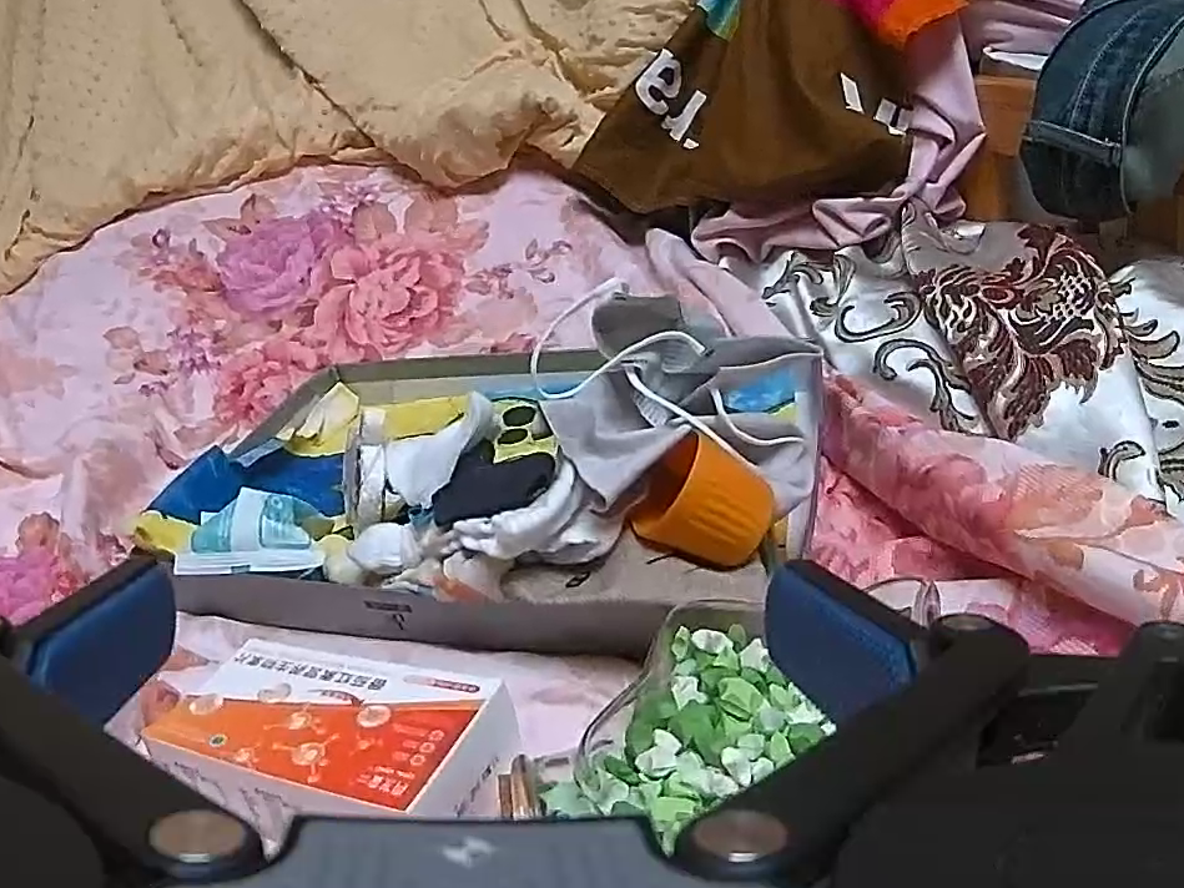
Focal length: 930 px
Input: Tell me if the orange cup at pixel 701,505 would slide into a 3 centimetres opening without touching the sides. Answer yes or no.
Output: no
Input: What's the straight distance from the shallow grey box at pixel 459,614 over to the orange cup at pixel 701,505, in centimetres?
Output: Best guess: 11.3 centimetres.
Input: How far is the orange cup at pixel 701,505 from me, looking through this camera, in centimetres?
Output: It's 32.8 centimetres away.
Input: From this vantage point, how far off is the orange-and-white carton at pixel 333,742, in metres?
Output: Close to 0.299 metres.
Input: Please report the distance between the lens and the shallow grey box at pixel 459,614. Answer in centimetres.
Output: I'd estimate 37.4 centimetres.
